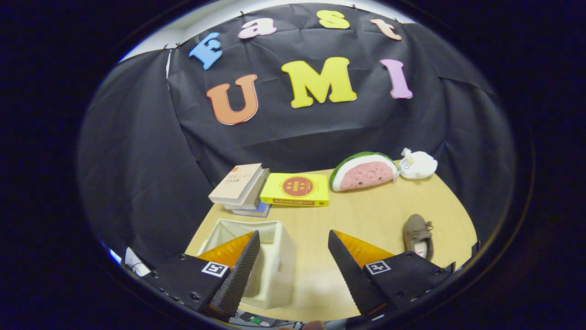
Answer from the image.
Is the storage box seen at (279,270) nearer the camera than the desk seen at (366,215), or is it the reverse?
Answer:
The storage box
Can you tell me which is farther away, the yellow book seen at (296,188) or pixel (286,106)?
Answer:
Pixel (286,106)
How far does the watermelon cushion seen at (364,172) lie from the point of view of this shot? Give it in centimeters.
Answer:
Approx. 53.8 centimeters
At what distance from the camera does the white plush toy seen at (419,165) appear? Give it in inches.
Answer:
Approx. 19.0 inches
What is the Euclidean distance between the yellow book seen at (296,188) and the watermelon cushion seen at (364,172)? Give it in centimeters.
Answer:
Approx. 27.6 centimeters
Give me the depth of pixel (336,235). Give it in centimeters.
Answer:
Approx. 12.7 centimeters
